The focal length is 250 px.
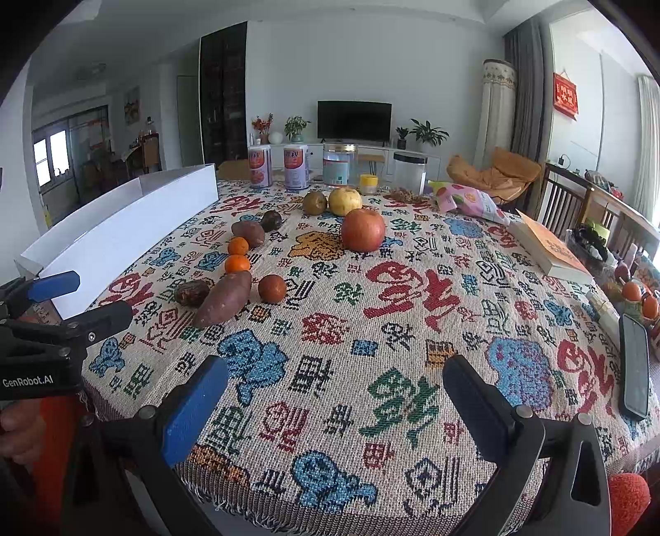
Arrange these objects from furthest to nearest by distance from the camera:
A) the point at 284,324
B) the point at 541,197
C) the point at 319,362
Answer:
the point at 541,197, the point at 284,324, the point at 319,362

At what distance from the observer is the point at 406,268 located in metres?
0.335

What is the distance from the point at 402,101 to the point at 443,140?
642mm

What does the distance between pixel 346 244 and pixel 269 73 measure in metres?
3.308

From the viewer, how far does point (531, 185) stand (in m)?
1.685

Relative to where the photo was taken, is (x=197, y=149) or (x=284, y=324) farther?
(x=197, y=149)

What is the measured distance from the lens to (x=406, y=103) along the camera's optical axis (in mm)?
2237

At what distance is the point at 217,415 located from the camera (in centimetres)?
16.3

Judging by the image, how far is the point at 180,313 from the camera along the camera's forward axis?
0.252 m

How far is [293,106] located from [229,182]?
2555 mm

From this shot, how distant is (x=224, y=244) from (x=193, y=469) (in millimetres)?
336

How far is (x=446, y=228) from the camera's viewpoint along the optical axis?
447mm

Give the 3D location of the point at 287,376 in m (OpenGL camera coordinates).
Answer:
(-0.038, -0.077, -0.198)

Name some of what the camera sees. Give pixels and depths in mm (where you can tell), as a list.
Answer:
- phone [635,367]
- book [553,252]
- snack bag [466,202]: 496 mm

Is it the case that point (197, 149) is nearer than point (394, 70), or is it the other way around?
point (394, 70)

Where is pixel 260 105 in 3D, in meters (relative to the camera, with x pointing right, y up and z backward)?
(-0.923, 2.264, -2.553)

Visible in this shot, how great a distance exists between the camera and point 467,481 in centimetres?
11.9

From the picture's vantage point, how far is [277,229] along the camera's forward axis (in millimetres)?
422
